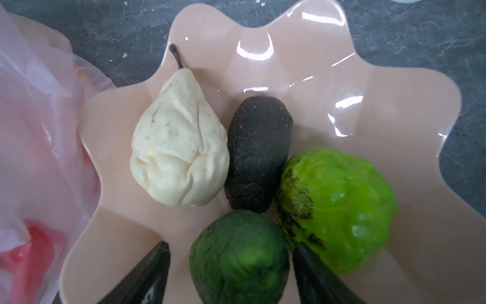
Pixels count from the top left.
Q: Where is the green avocado at column 238, row 255 left-right relative to the gripper fingers, and how far in metres? Tell me briefly.
A: For the green avocado at column 238, row 255: 0.004 meters right.
